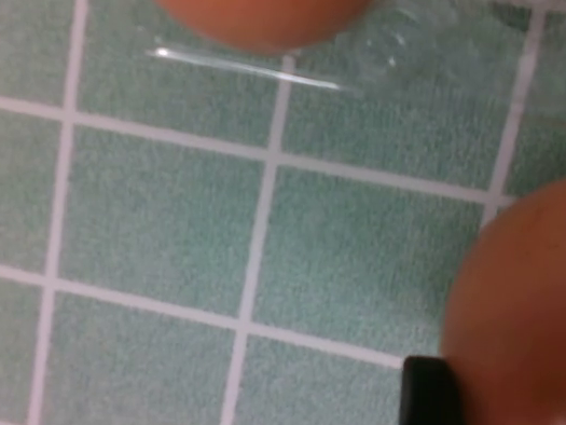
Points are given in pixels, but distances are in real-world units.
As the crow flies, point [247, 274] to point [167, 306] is 21 mm.
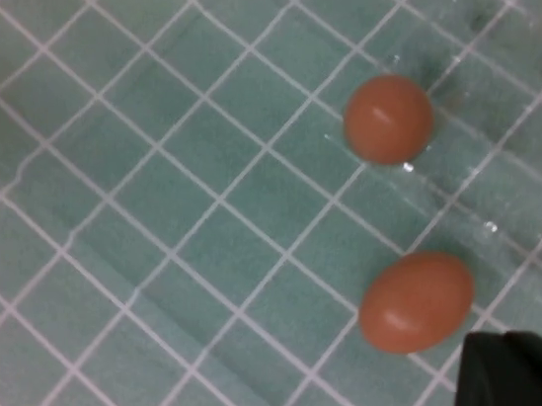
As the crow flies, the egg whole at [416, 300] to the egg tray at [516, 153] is 111 mm.
